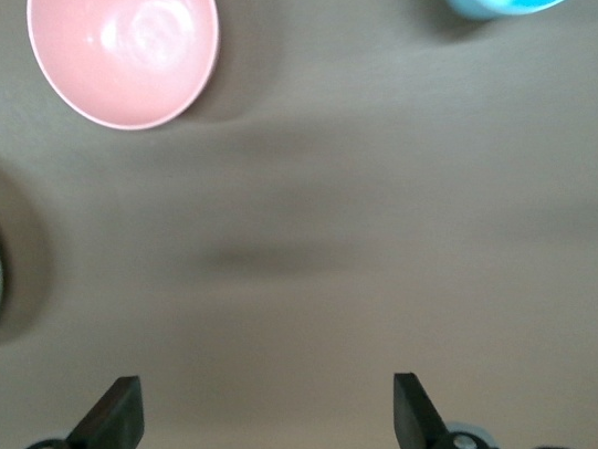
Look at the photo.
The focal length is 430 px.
Prompt: For this image, determine the depth of the spot at (159, 329).
(A) 0.08m
(B) 0.41m
(C) 0.24m
(D) 0.14m
Response: B

Prompt: How far away from the viewer does the spot at (266, 132) sit?
(A) 1.26m
(B) 0.35m
(C) 0.66m
(D) 0.18m
Response: B

Prompt: Is the spot at (202, 166) less than 0.8m away from where the picture was taken?
(A) No
(B) Yes
Response: B

Prompt: Could you estimate how far the spot at (133, 157) is from the camera?
(A) 0.37m
(B) 0.65m
Response: A

